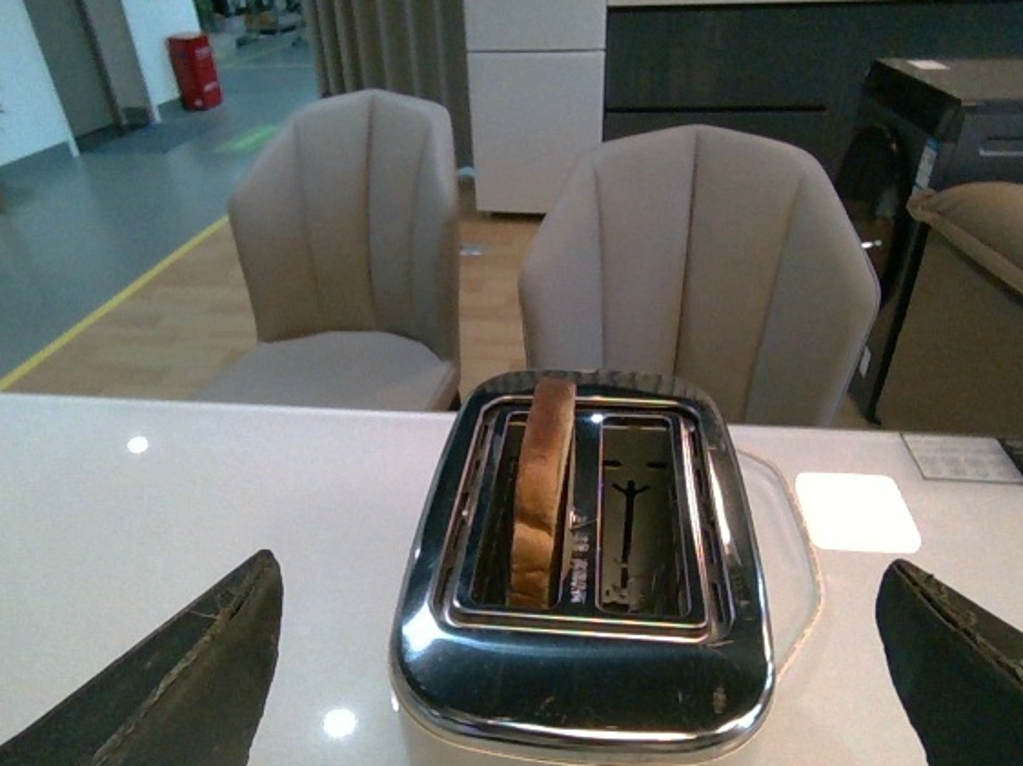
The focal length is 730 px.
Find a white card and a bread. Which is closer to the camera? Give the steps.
White card: pixel (856, 510), depth: about 61.6 cm
Bread: pixel (541, 493), depth: about 31.9 cm
Comparison: 31.9 < 61.6
Closer to the camera: bread
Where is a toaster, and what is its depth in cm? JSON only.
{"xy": [583, 705], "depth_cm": 25.3}
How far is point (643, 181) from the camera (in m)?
1.038
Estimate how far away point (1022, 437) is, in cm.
69.3
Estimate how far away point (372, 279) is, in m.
1.488
